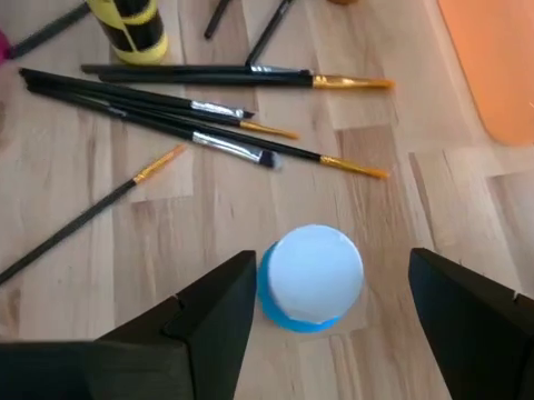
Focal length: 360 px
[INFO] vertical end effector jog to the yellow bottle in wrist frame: Up by 3.1 in.
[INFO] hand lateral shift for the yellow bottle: Left by 4.1 in.
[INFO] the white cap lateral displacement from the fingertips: Left by 0.3 in.
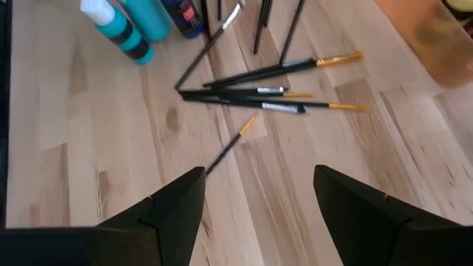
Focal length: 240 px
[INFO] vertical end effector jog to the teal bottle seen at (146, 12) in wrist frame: Up by 3.6 in.
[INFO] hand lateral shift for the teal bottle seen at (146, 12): Left by 5.0 in.
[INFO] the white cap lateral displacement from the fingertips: Left by 6.4 in.
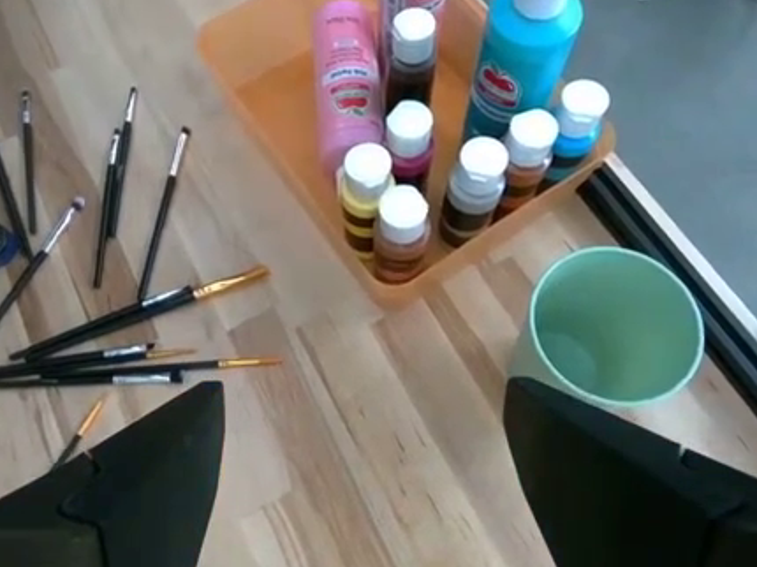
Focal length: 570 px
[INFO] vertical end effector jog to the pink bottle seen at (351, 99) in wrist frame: Up by 1.8 in.
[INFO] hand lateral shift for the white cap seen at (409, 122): Right by 1.6 in.
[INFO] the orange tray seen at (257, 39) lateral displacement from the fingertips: Left by 2.5 in.
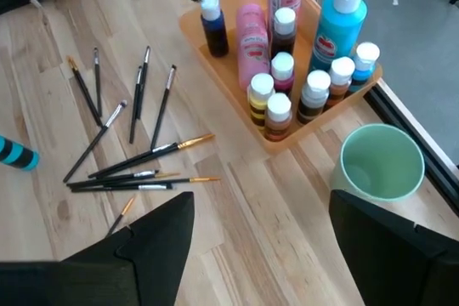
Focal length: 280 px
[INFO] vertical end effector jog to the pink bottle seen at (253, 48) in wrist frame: Up by 2.3 in.
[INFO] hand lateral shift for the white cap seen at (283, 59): Right by 1.6 in.
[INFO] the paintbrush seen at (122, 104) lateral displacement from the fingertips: Left by 8.0 in.
